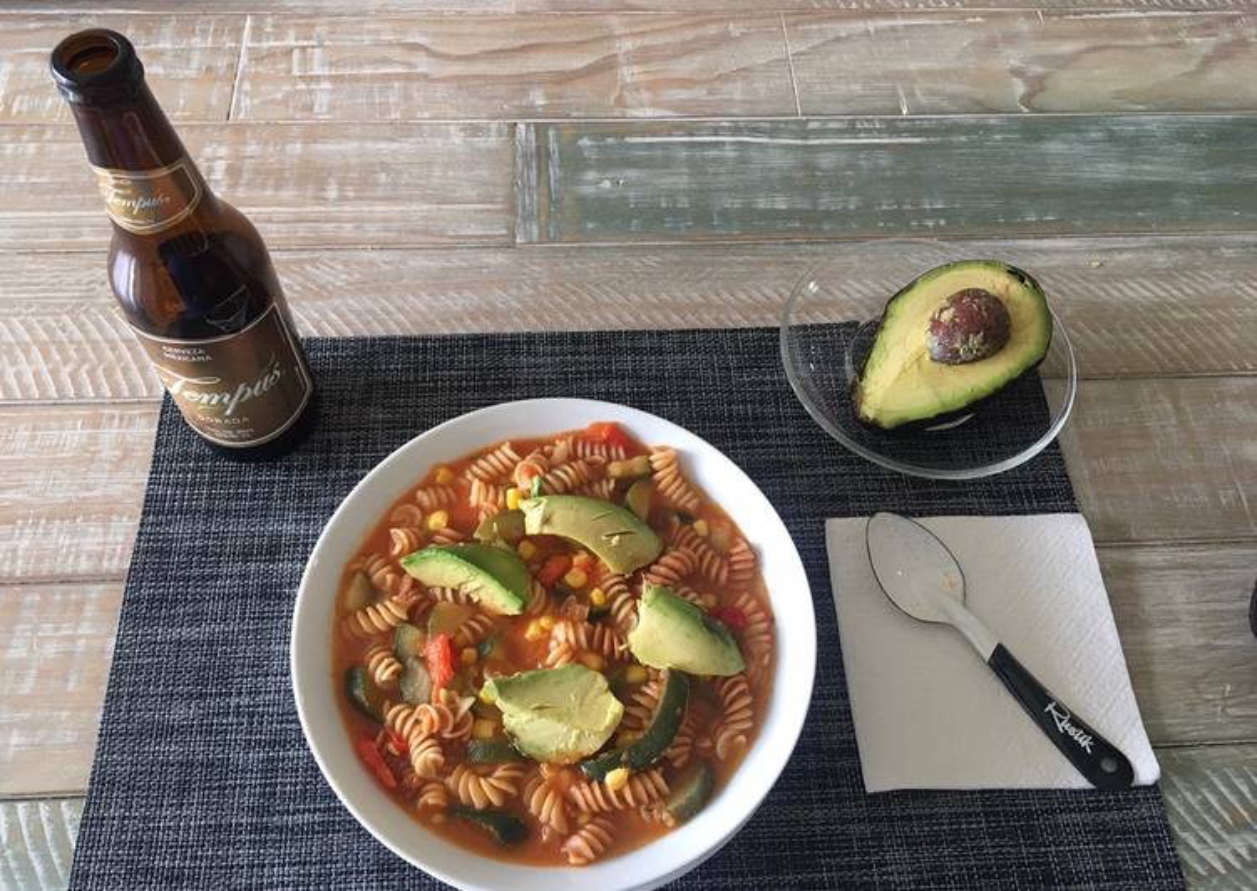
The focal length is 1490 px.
The distance between the lens and the brown glass bottle at pixel column 186, row 262 is 23.9 in.
Measured across, the avocado half comes to 2.4 in.
The true length of the black placemat at pixel column 265, row 523, not its pixel size, is 17.3 in.
The image puts the white paper napkin at a depth of 24.5 in.
At its longest, the avocado half measures roughly 3.9 in.
The camera sees the black placemat at pixel column 265, row 523 at a depth of 26.2 in.
